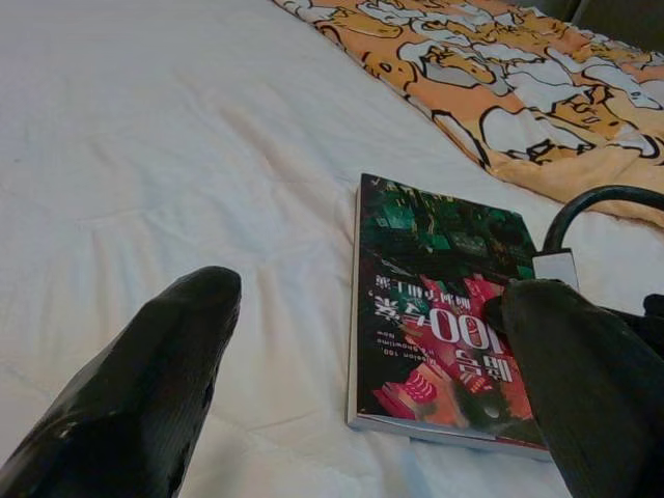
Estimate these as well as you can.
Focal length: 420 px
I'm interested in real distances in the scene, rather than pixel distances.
how far apart the spot at pixel <455, 283> and the spot at pixel <139, 160>
Around 10.1 inches
What's the distance to the spot at pixel <356, 475> from the camera position?
Around 7.3 inches
Tell me the distance from the viewpoint to the spot at pixel <108, 50>.
Around 18.9 inches
If I'm looking through this camera, how far away is the spot at pixel <259, 146>?
Around 15.0 inches
Need depth of the spot at pixel <455, 283> from the camera.
Around 10.7 inches
How far is the spot at pixel <427, 297> from where the picture was taken?
Around 10.2 inches
